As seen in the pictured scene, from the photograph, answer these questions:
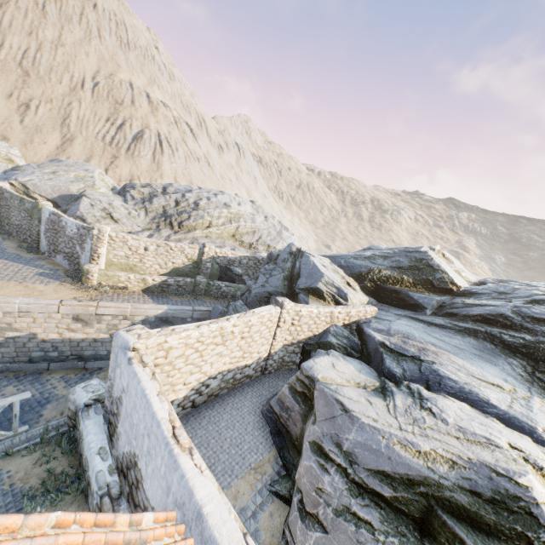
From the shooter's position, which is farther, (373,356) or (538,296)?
(538,296)

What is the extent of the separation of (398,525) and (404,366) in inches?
217

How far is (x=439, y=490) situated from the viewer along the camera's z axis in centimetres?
479

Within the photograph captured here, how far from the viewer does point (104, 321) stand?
13.4 meters

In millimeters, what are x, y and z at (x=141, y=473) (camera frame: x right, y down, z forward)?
(-2297, 3539, 4789)

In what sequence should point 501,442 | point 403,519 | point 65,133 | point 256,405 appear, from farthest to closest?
point 65,133 → point 256,405 → point 501,442 → point 403,519

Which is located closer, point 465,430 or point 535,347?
point 465,430

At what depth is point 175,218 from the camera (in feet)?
73.3

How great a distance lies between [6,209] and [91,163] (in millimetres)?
26188

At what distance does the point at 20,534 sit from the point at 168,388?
19.6ft

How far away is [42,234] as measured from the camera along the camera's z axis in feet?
57.3

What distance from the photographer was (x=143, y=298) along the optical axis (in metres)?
15.2

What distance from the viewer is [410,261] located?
17219 millimetres

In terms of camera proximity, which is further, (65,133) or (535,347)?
(65,133)

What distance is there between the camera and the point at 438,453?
510cm

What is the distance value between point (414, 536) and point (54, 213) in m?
21.3

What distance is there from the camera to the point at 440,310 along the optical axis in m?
14.8

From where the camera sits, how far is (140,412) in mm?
4949

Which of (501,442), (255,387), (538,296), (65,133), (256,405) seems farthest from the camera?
(65,133)

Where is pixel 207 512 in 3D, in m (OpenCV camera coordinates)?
(-0.81, 2.98, 3.39)

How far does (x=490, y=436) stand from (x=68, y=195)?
28.4 m

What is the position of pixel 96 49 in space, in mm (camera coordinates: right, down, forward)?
(-37267, -47193, 57750)

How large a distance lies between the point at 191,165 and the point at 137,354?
55.5 meters
